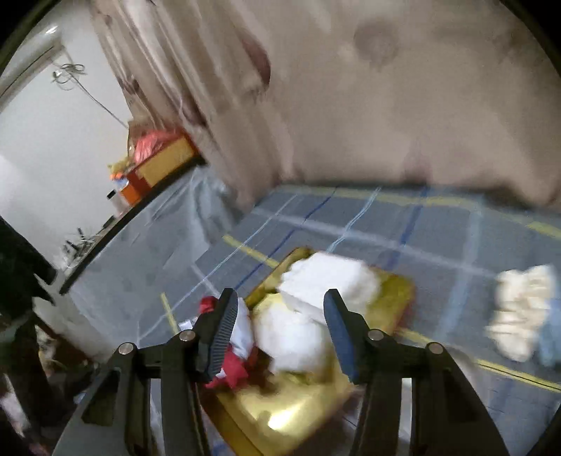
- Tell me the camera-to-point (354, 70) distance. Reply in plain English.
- It's roughly 24.9 cm from the lens.
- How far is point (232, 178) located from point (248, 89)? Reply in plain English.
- My estimate is 27.9 cm.
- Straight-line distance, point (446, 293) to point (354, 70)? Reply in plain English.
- I get 34.1 cm.
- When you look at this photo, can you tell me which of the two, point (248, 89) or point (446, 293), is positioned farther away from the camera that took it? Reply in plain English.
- Point (248, 89) is the farther one.
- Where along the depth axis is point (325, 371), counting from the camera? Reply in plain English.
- 16.5 cm, roughly.
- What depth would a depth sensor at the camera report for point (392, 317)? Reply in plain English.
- About 16.5 cm from the camera.
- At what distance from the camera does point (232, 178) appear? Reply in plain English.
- The camera is 64.2 cm from point (232, 178).
